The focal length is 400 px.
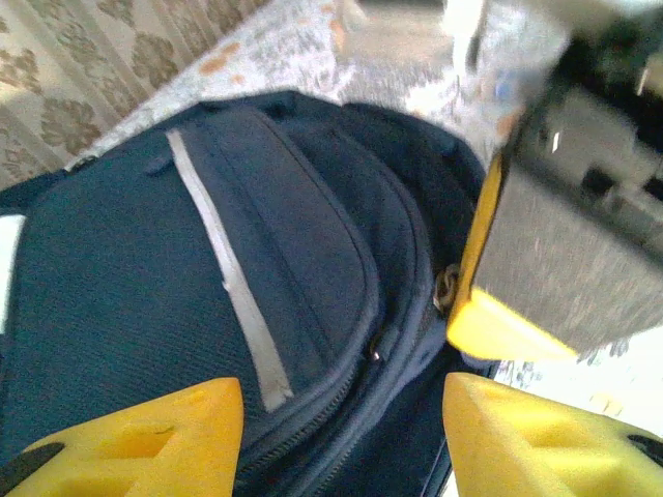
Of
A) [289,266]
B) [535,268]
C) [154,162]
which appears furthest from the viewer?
[154,162]

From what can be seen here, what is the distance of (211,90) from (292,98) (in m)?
0.27

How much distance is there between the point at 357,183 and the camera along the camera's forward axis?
0.614ft

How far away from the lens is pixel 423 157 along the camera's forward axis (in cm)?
21.4

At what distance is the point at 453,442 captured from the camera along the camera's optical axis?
8.7cm

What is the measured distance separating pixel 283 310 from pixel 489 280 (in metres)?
0.08

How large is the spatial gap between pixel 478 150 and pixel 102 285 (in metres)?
0.28

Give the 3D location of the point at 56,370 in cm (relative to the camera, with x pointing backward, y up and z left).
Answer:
(-17.3, -5.3, 12.1)

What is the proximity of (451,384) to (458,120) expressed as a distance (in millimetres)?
305

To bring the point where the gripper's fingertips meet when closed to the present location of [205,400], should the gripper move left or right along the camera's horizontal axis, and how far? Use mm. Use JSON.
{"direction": "left", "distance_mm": 27}

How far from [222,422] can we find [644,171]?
0.11 m

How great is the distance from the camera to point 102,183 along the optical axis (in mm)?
250

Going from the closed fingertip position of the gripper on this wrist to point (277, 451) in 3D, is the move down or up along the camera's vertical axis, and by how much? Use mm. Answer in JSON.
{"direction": "down", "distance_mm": 31}

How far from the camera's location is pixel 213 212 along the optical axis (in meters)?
0.20

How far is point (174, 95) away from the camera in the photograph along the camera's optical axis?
1.674ft

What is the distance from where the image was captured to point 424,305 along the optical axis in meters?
0.14

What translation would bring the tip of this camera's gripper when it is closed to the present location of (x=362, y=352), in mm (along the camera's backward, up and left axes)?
(-45, -1, -7)

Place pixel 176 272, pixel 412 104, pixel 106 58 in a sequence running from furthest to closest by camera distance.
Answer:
pixel 106 58
pixel 412 104
pixel 176 272

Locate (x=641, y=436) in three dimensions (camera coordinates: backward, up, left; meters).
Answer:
(-0.063, -0.030, -0.048)

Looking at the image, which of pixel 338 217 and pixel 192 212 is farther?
pixel 192 212

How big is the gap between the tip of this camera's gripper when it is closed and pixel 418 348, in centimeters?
6.0

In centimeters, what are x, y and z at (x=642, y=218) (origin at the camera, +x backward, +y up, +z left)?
(-9.7, 0.7, -7.5)

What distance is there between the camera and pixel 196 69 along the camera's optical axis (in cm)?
54.0

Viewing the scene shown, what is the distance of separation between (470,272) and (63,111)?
539 millimetres

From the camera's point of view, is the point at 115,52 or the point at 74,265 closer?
the point at 74,265

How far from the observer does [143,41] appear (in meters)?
0.52

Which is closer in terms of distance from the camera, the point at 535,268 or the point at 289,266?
the point at 535,268
